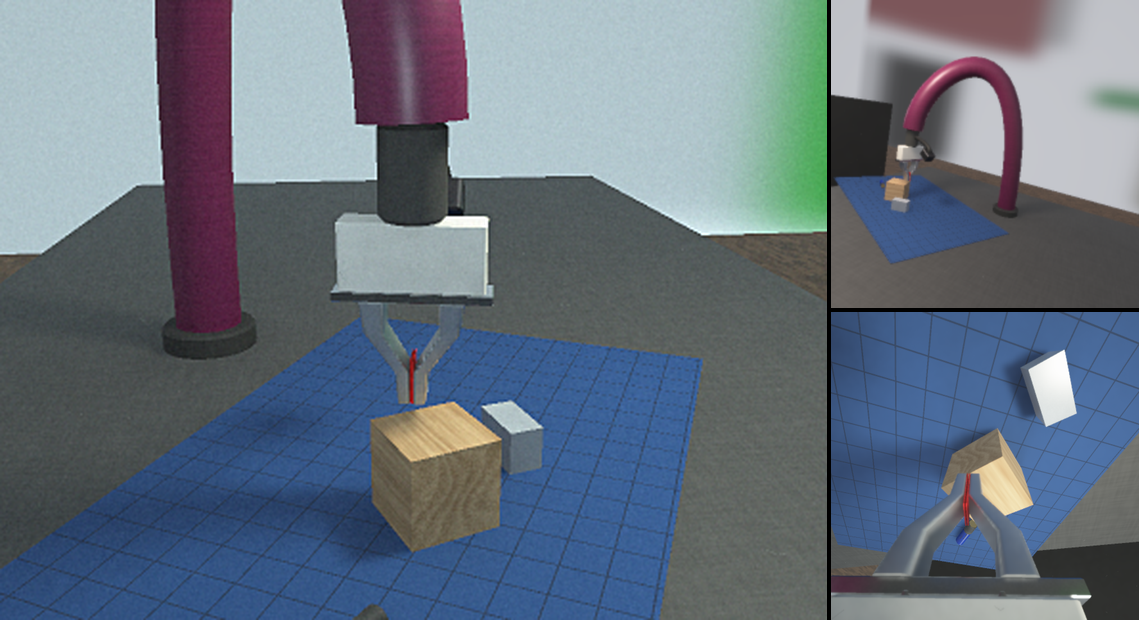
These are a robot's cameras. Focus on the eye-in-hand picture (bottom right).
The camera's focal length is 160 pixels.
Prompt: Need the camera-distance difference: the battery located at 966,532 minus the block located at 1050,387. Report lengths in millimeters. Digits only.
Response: 124

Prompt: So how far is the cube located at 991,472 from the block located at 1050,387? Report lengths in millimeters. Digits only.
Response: 76

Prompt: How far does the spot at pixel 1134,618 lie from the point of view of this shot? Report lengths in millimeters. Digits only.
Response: 419

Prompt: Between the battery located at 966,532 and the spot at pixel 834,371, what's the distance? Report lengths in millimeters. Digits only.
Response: 235

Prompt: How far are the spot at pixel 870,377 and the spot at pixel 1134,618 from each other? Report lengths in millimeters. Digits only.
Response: 718

